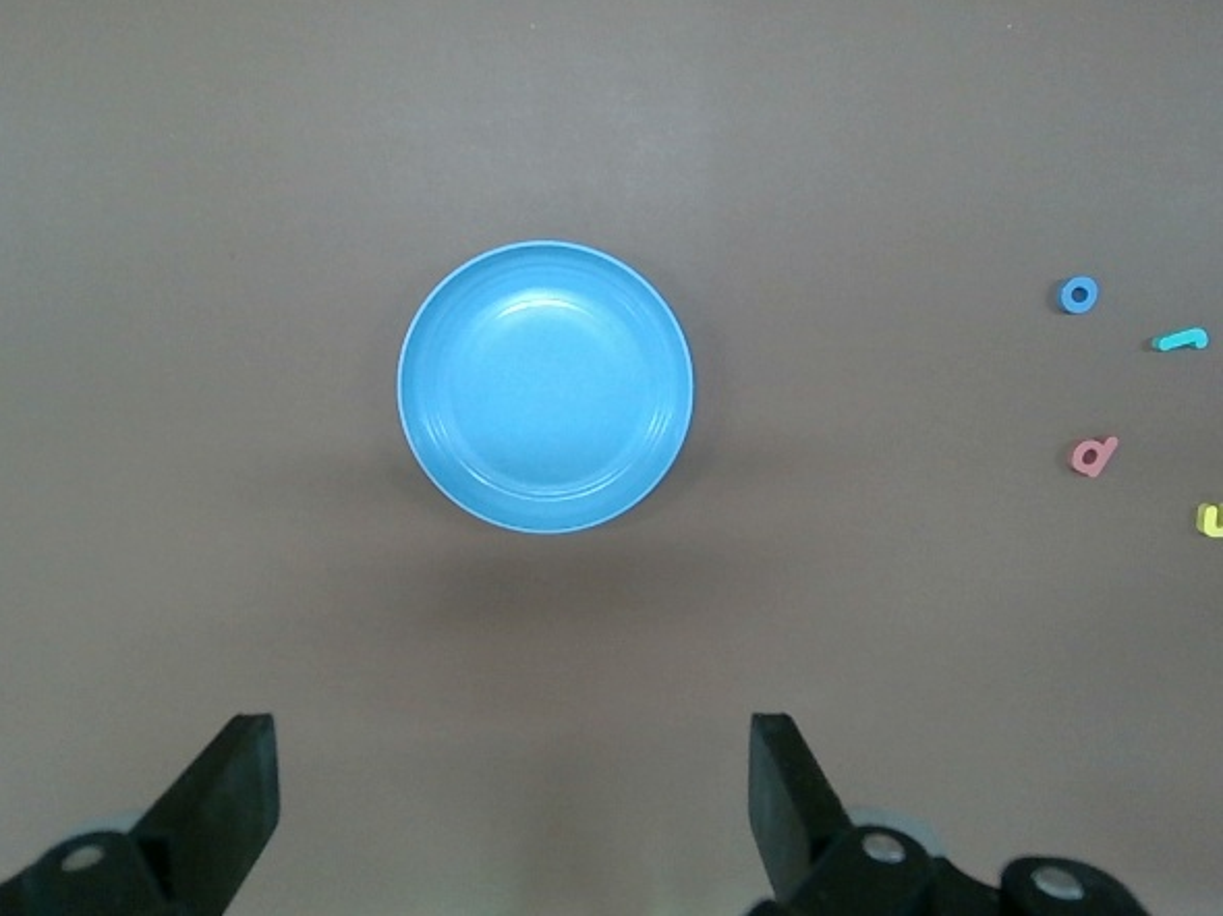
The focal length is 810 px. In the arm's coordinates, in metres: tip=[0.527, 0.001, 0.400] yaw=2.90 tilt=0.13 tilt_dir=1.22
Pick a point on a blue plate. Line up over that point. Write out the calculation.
Blue plate: pixel (544, 365)
Going straight down, the gripper lands at: (559, 395)
Gap right in the image ≈ -0.009 m
Gap up in the image ≈ 0.021 m
Image right, in the arm's axes = (cos(yaw), sin(yaw)) = (cos(2.90), sin(2.90)) = (-0.971, 0.239)
Image up, in the arm's axes = (-sin(yaw), cos(yaw)) = (-0.239, -0.971)
Move = gap right * image right + gap up * image up = -0.009 * (-0.971, 0.239) + 0.021 * (-0.239, -0.971) = (0.004, -0.023) m
Target = tip + move = (0.527, 0.001) + (0.004, -0.023) = (0.531, -0.022) m
Length of the move = sqrt(0.004^2 + (-0.023)^2) = 0.023 m
Already lined up (within 0.02 m)? 0.023 >= 0.02, so no
